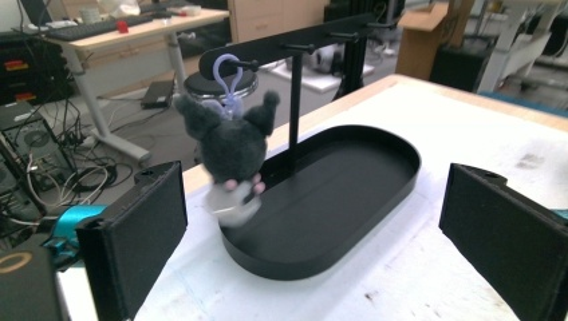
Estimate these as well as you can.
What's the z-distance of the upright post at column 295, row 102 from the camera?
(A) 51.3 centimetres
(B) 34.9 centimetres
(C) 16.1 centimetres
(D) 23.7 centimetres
B
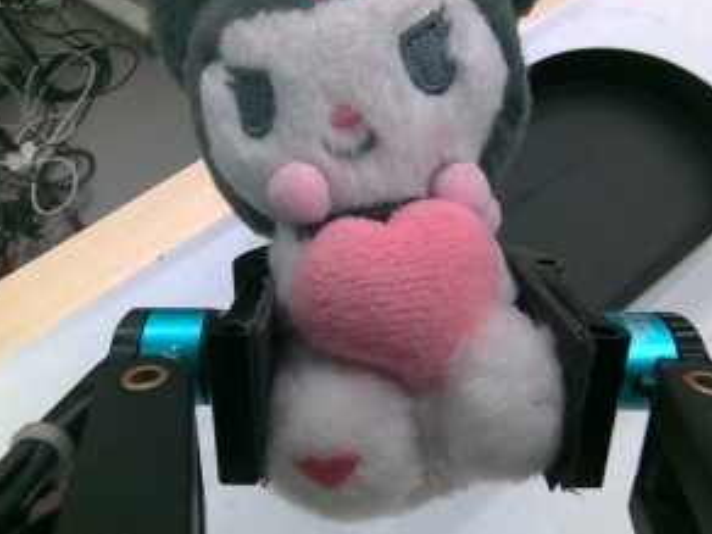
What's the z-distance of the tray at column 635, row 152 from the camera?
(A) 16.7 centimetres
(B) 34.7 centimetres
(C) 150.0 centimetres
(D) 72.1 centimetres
B
